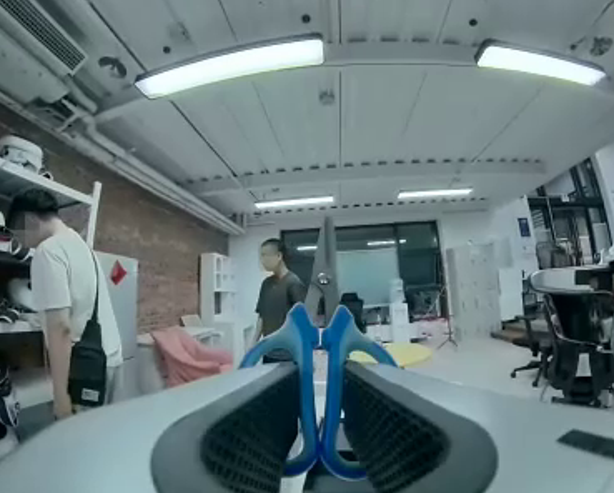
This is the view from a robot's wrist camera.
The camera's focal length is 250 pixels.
Please compare the surface at x=158, y=317 and the surface at x=245, y=109 and say which is nearer to the camera.
surface at x=245, y=109
Please compare the surface at x=333, y=160 and the surface at x=117, y=300 and say which is nearer to the camera.
surface at x=117, y=300
Please compare the surface at x=153, y=44 and the surface at x=165, y=363 and say which is nearer to the camera.
surface at x=153, y=44
Could you tell me how far apart the surface at x=245, y=109 and the surface at x=117, y=300 really are in m?
2.07
Using depth, how far is the surface at x=153, y=44 from the surface at x=333, y=160 in m?
2.50
Work out how far the surface at x=84, y=189 is from the surface at x=165, y=363. Measure in m.
1.91
Please report the distance between the lens and the surface at x=84, y=189. Measure in m.
2.03
